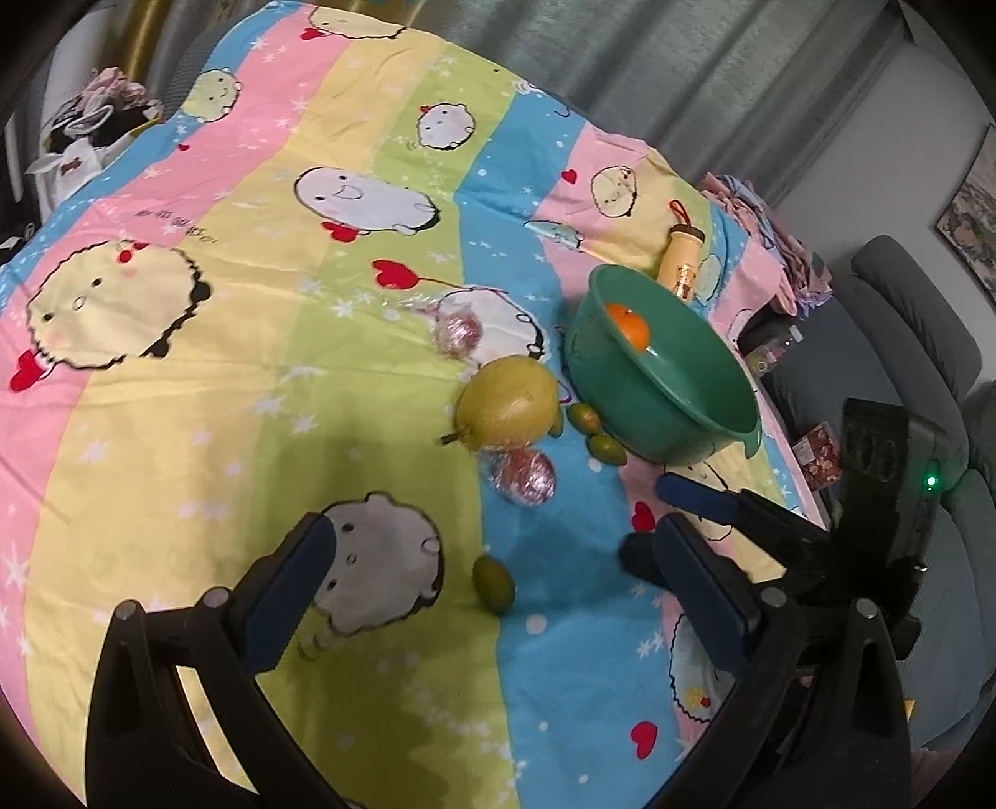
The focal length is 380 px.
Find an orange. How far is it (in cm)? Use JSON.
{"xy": [627, 318], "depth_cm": 33.9}
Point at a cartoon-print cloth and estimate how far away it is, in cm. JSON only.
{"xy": [219, 361], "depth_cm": 17.1}
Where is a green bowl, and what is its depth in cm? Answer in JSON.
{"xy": [679, 400], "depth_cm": 23.2}
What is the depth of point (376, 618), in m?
0.137
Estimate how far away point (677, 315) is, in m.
0.382
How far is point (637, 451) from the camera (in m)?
0.286
